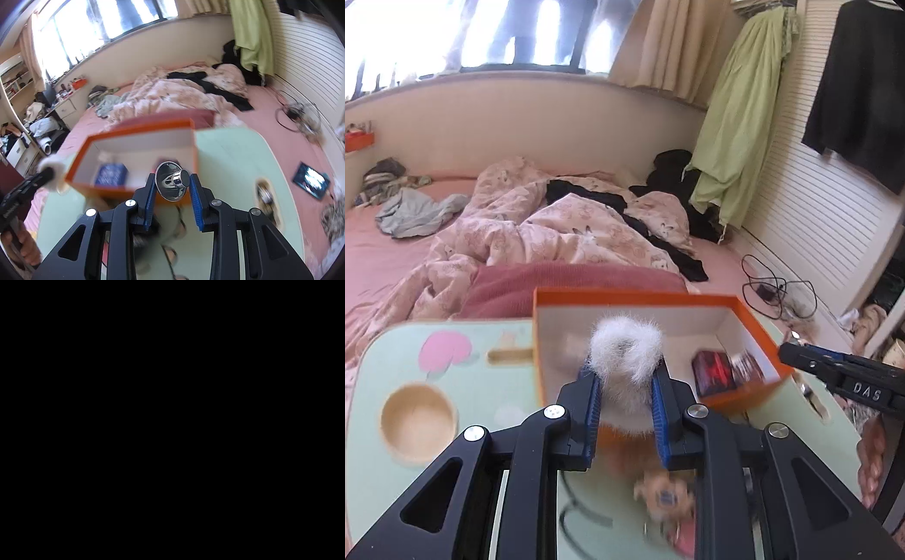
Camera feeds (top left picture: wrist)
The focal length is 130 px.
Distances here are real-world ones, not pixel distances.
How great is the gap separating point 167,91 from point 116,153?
1.262 ft

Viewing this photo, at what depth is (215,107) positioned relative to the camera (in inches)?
20.70

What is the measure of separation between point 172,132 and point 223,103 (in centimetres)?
41.9

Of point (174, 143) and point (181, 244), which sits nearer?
point (181, 244)

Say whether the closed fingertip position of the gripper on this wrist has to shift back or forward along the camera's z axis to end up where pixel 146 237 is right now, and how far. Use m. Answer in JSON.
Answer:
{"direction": "forward", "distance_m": 0.042}

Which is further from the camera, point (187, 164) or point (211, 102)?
point (211, 102)

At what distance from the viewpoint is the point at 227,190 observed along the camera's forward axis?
185 millimetres

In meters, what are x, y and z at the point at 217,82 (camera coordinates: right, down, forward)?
(0.256, -0.336, 0.629)

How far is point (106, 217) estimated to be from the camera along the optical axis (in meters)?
0.064

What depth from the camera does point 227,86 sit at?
0.586 meters

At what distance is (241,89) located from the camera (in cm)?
57.3

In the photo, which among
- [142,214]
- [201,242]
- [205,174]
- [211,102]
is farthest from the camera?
[211,102]

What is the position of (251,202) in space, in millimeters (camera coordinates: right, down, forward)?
(121, 84, 158)

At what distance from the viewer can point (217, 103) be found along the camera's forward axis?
21.38 inches

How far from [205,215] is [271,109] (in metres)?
0.656

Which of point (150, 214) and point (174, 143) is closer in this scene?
point (150, 214)

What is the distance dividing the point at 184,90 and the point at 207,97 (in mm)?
108

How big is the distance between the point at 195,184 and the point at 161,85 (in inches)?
22.37

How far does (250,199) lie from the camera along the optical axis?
16.1 centimetres

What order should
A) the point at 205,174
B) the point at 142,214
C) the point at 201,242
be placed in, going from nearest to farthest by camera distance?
the point at 142,214 → the point at 201,242 → the point at 205,174

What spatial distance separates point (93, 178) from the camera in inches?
10.45

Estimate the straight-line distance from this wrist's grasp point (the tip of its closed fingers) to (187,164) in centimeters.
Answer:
11.4

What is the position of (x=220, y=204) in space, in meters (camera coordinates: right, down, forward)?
(0.031, 0.036, 0.071)

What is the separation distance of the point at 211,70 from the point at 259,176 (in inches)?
29.94

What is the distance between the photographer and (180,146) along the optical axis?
0.865 ft

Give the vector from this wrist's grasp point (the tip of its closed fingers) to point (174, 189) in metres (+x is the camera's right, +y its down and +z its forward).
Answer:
(0.003, 0.002, -0.017)

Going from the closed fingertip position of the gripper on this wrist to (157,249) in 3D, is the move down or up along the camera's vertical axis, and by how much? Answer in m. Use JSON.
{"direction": "down", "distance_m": 0.117}
